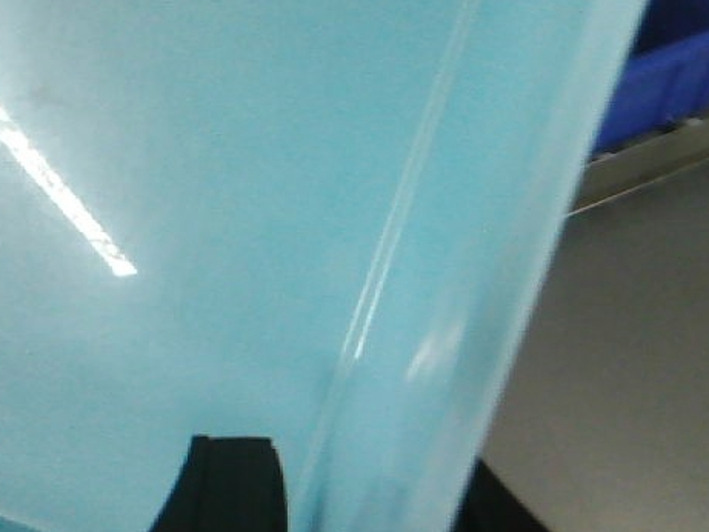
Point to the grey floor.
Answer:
(659,400)

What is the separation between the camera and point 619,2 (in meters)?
0.083

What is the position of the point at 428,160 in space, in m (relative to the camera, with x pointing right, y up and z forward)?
(0.016, 0.023, 0.170)

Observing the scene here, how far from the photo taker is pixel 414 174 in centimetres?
17.5

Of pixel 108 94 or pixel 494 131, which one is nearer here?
pixel 494 131

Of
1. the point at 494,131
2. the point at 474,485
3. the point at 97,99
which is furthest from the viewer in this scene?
the point at 97,99

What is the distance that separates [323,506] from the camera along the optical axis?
0.154m

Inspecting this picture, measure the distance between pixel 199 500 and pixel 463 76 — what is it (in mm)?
108

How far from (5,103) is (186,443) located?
0.092 m

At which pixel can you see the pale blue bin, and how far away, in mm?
[62, 169], 170 mm

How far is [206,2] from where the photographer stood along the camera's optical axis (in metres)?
0.166

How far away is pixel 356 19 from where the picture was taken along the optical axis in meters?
0.168

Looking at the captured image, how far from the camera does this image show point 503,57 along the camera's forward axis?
142mm

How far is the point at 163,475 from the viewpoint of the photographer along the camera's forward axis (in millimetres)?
195

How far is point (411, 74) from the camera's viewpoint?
0.171 meters

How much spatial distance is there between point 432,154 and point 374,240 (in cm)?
2.5

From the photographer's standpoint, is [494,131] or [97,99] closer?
[494,131]

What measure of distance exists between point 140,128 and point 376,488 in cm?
10.0

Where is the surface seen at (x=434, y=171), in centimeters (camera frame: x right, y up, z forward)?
(1.7, 2.0, 16.6)
